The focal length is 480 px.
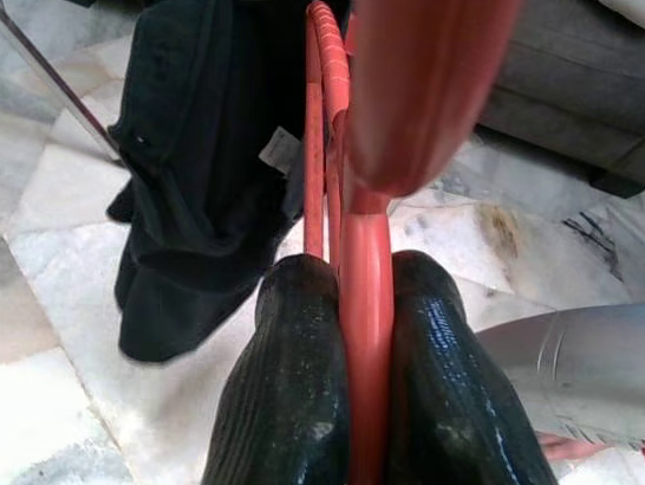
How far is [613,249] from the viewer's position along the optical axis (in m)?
1.287

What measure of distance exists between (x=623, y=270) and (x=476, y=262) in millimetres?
440

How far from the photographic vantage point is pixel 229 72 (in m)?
0.254

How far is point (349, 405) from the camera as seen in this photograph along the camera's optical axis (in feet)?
0.201

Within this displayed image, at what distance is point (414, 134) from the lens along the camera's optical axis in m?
0.065

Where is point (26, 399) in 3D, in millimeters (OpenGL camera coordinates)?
(-458, -242, -731)

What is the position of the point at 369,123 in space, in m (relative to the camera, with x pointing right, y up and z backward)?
(0.007, 0.017, -0.068)

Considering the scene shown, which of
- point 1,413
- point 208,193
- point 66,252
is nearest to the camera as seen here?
point 208,193

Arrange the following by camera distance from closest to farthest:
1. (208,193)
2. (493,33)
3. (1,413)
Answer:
1. (493,33)
2. (208,193)
3. (1,413)

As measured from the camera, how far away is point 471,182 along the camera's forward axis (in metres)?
1.267

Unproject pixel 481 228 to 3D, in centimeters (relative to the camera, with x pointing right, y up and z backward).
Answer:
(39.3, 3.2, -119.2)

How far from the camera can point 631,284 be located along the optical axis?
1233 millimetres

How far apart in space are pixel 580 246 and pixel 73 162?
122.3cm

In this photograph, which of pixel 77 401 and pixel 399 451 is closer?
pixel 399 451

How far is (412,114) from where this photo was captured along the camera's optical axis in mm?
63

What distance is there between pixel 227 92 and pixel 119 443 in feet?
2.170

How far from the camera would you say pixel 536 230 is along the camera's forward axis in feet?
4.079

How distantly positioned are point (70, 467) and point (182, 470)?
162 millimetres

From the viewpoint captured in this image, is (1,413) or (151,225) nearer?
(151,225)

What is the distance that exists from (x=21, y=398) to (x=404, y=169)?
85.4 centimetres

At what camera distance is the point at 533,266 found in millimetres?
1174

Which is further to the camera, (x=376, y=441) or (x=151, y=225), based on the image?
(x=151, y=225)

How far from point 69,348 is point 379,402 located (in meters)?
0.847
